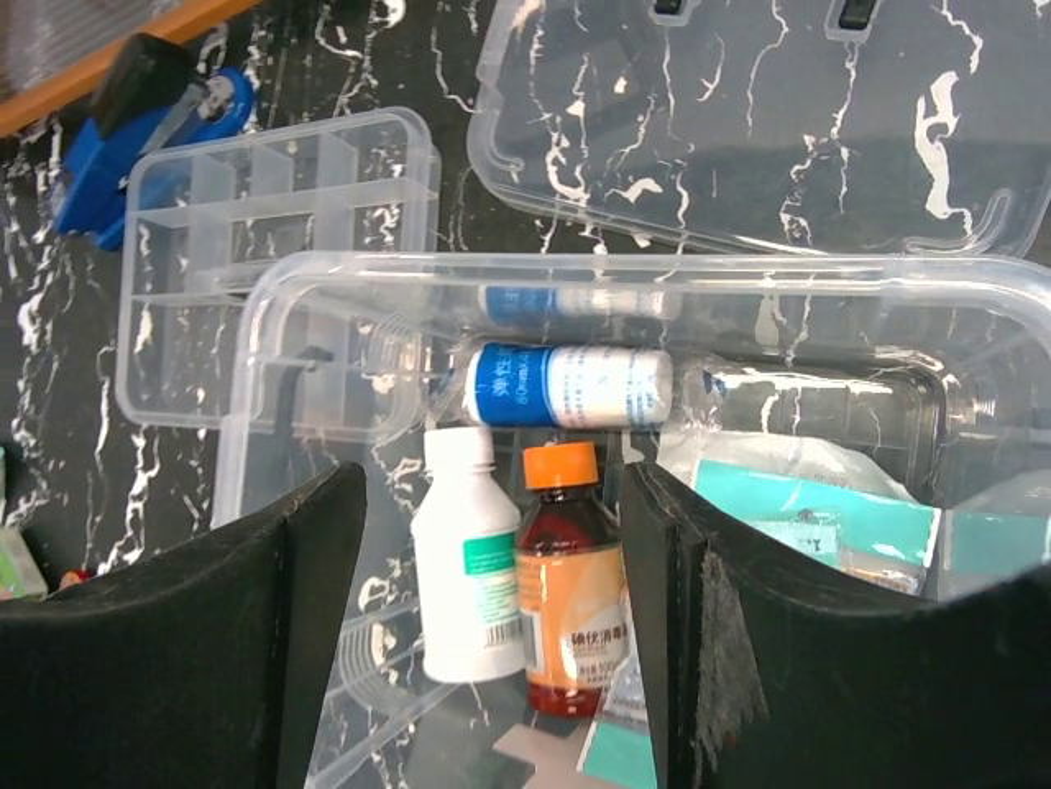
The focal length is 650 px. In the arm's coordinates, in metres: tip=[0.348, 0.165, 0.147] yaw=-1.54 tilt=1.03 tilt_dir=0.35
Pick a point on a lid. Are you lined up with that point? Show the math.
Lid: at (560, 464)
Going straight down, the gripper lands at: (646, 462)
Error right in the image ≈ -0.023 m
Error up in the image ≈ 0.000 m
Image right, in the arm's axes = (cos(yaw), sin(yaw)) = (cos(-1.54), sin(-1.54)) = (0.031, -1.000)
Image up, in the arm's axes = (-sin(yaw), cos(yaw)) = (1.000, 0.031)
Move = error right × image right + error up × image up = -0.023 × (0.031, -1.000) + 0.000 × (1.000, 0.031) = (-0.001, 0.023) m
Goal = tip + move = (0.348, 0.165) + (-0.001, 0.023) = (0.347, 0.188) m
Length of the move = √((-0.001)² + 0.023²) = 0.023 m
Lined up (within 0.02 m)? 0.023 ≥ 0.02, so no
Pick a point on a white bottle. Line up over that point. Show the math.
White bottle: at (465, 525)
Going straight down, the gripper lands at: (646, 462)
Error right in the image ≈ -0.061 m
Error up in the image ≈ -0.025 m
Image right, in the arm's axes = (cos(yaw), sin(yaw)) = (cos(-1.54), sin(-1.54)) = (0.031, -1.000)
Image up, in the arm's axes = (-sin(yaw), cos(yaw)) = (1.000, 0.031)
Move = error right × image right + error up × image up = -0.061 × (0.031, -1.000) + (-0.025) × (1.000, 0.031) = (-0.027, 0.060) m
Goal = tip + move = (0.348, 0.165) + (-0.027, 0.060) = (0.321, 0.225) m
Length of the move = √((-0.027)² + 0.060²) = 0.066 m
Lined up before the move (within 0.02 m)? 0.066 ≥ 0.02, so no
